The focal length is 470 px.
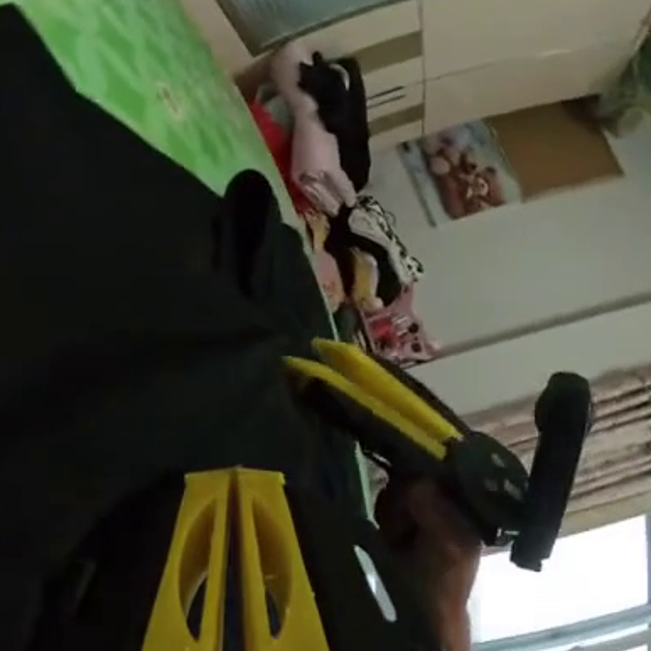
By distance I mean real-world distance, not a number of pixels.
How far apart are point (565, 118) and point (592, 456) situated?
2085 mm

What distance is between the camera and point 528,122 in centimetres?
295.9

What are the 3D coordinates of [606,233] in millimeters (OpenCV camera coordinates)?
(1779, -683, 2861)

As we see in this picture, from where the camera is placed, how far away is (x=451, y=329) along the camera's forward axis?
2983 mm

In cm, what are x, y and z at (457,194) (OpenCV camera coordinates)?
(84.8, -85.4, 305.9)

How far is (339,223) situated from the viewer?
2387 mm

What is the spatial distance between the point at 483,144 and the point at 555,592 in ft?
10.19

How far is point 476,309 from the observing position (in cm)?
296.3

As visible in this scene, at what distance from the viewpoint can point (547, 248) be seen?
292.0 centimetres

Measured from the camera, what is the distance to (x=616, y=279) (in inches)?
110.48

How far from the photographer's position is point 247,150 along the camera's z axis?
0.91m

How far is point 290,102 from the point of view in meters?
1.64

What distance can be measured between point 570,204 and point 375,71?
5.165ft

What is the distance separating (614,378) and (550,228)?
97.3 centimetres

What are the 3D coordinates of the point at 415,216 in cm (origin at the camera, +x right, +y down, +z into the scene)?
(58.2, -70.7, 310.8)

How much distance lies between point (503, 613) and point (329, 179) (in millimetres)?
3136

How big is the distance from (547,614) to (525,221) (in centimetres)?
274.5

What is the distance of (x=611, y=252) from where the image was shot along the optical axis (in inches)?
111.74
